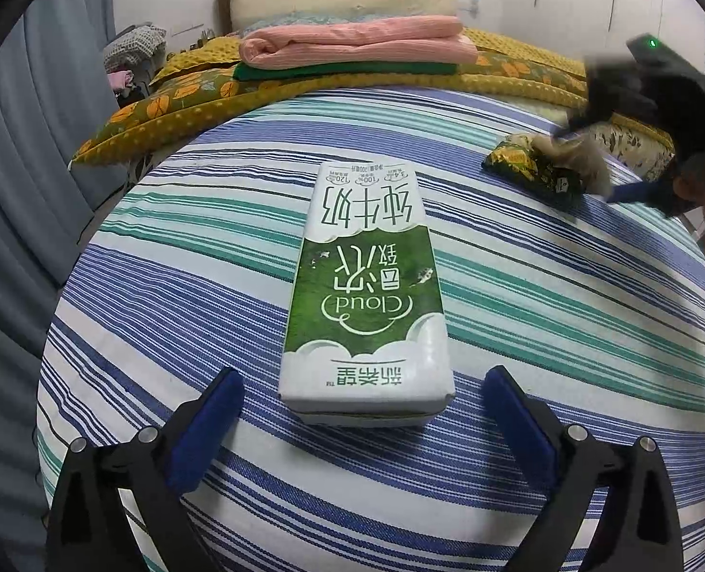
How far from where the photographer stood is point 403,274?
0.095 m

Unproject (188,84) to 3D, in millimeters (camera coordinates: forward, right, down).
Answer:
(299, -237, -289)

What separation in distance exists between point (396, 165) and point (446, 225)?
53 millimetres

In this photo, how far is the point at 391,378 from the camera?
0.246 ft

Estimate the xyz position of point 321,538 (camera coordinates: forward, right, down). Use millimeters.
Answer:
(76, -12, 90)

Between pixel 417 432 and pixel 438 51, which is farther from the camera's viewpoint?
pixel 438 51

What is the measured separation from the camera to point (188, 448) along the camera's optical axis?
6.6cm

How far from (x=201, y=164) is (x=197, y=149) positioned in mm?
45

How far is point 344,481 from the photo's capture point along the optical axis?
0.090 metres

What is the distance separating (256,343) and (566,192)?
24.2 cm

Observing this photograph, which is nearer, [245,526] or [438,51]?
[245,526]

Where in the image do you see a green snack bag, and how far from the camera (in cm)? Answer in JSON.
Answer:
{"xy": [520, 161], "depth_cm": 19.3}

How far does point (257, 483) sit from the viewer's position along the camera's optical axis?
0.089m

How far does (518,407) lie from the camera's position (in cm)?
7.9

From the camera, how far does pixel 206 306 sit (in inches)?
5.42

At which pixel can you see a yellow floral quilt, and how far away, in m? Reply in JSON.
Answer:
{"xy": [173, 101], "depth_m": 0.274}

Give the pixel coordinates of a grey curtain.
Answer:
[19,163]

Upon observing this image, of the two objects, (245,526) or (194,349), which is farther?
(194,349)

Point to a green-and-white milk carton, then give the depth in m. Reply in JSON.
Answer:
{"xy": [366, 283], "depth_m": 0.095}

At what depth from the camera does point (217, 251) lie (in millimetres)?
161

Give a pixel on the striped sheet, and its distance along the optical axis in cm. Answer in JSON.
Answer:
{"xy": [173, 307], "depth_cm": 13.8}

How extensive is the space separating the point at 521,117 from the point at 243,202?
0.370 m
